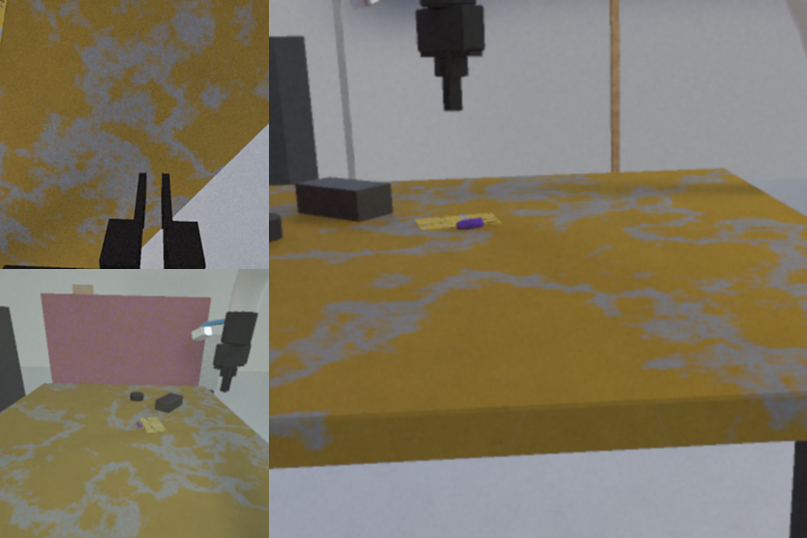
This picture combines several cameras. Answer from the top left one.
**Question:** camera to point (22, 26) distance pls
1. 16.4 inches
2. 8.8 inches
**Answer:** 2

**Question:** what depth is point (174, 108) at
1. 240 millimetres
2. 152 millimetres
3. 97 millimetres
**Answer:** 1

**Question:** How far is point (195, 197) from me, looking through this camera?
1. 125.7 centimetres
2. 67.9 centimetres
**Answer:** 1

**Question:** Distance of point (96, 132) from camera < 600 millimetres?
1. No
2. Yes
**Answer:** 2

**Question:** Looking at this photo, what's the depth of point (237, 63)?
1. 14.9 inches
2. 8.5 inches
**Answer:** 2

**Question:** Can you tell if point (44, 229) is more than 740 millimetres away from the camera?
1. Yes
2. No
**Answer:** 2

